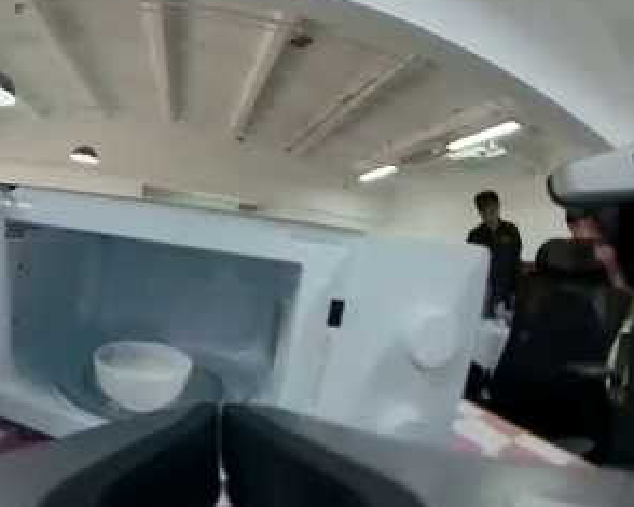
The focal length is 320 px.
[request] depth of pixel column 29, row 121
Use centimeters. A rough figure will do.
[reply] Approximately 438cm
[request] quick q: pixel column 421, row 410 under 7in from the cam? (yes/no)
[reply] No
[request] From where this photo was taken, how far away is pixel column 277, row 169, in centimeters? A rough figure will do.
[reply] Approximately 660cm
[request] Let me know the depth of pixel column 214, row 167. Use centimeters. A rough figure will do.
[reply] Approximately 609cm
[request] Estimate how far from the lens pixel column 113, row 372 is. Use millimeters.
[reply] Approximately 251mm
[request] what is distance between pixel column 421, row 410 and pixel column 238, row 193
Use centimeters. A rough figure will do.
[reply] Approximately 640cm
